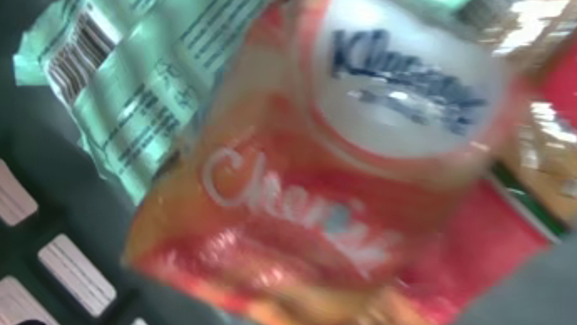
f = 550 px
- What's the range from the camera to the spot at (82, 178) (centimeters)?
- 17.5 cm
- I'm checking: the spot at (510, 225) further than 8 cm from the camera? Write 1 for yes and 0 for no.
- 1
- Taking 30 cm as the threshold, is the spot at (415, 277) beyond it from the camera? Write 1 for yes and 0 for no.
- 0
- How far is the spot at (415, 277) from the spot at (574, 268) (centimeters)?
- 6.3 cm
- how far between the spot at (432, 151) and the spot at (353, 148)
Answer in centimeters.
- 1.5 cm
